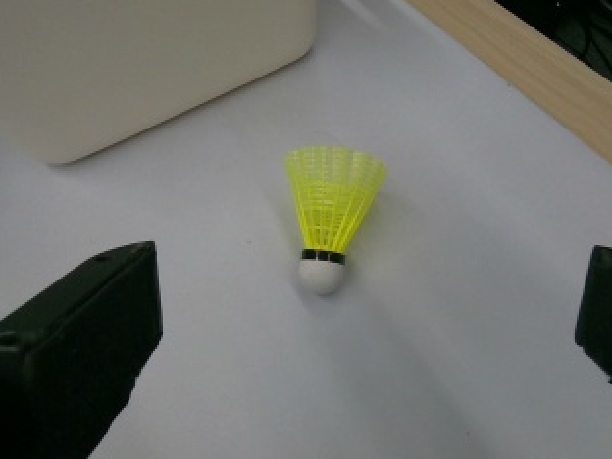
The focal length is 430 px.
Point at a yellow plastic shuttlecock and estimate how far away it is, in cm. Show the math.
Location: (336, 173)
Edges: (336, 146), (336, 287)
Size in the image = 287 - 146 = 141 px
Actual size ~ 8.1 cm
Distance from the camera = focal length * actual size / size in the image = 430 * 8.1 / 141 = 24.7 cm
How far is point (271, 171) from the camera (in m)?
0.303
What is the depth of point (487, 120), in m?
0.324
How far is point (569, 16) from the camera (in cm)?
139.9
